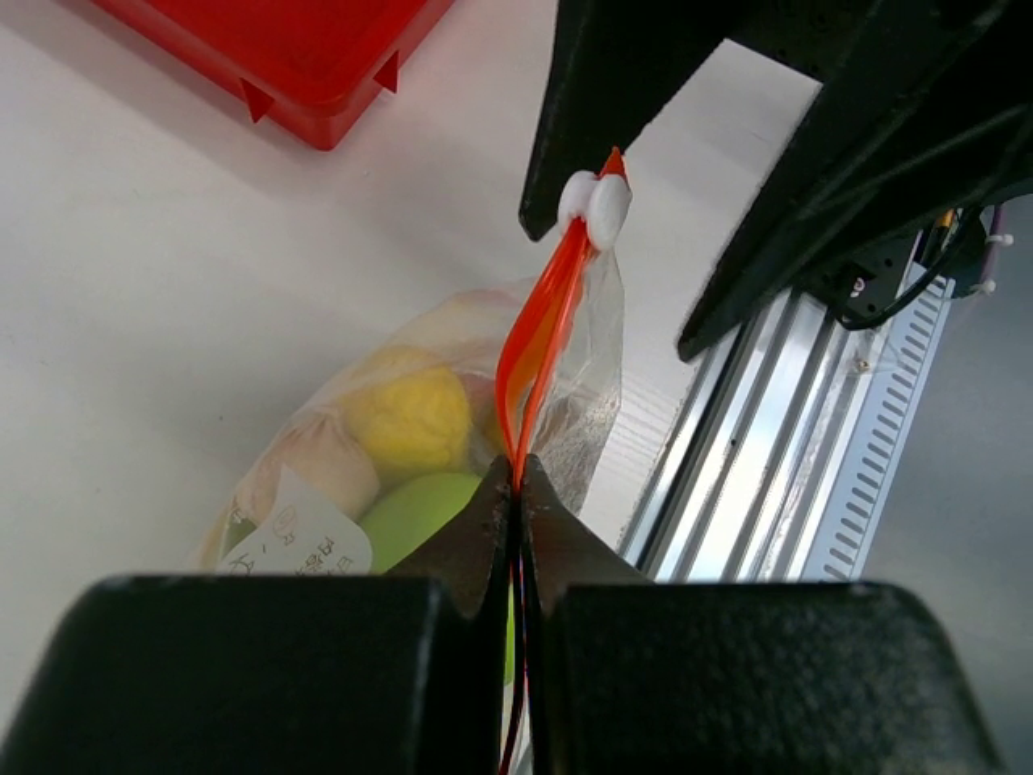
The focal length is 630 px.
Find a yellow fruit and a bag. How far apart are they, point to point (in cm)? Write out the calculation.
Yellow fruit: pixel (407, 407), depth ≈ 24.3 cm
Bag: pixel (507, 370), depth ≈ 14.1 cm
Difference across the image ≈ 4.2 cm
Depth difference = 24.3 − 14.1 = 10.2 cm
Straight-line distance = √(difference across the image² + depth difference²) = √(4.2² + 10.2²) = 11.0 cm
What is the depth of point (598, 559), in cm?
8.6
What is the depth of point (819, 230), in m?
0.125
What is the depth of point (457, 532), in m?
0.097
